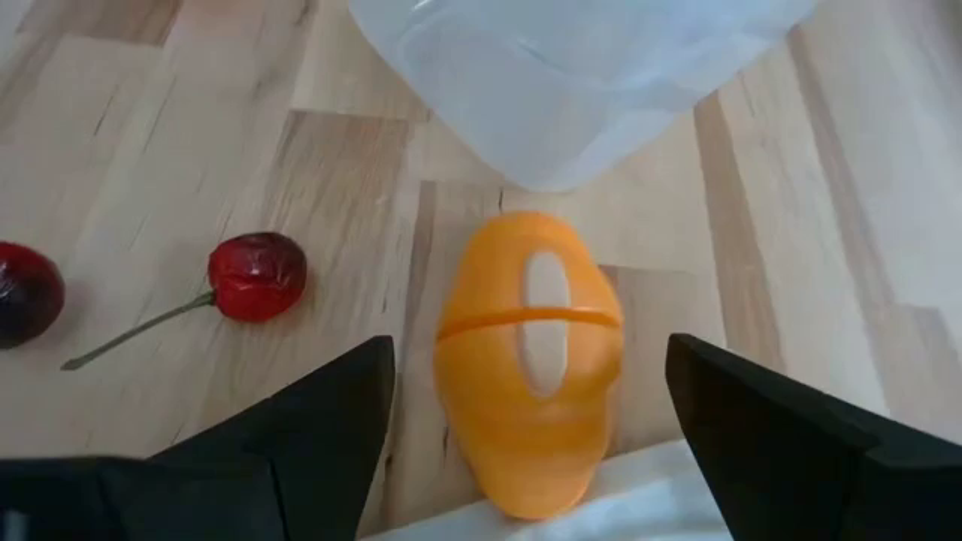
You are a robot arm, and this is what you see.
**Question:** Which direction, right or left from the camera's perspective, does the red cherry at column 32, row 283 travel if someone pushes it directly toward the orange toy fruit at column 529, row 332?
A) right
B) left
**Answer:** A

**Question:** Pick false or true: the red cherry at column 32, row 283 is to the left of the orange toy fruit at column 529, row 332.
A) false
B) true
**Answer:** B

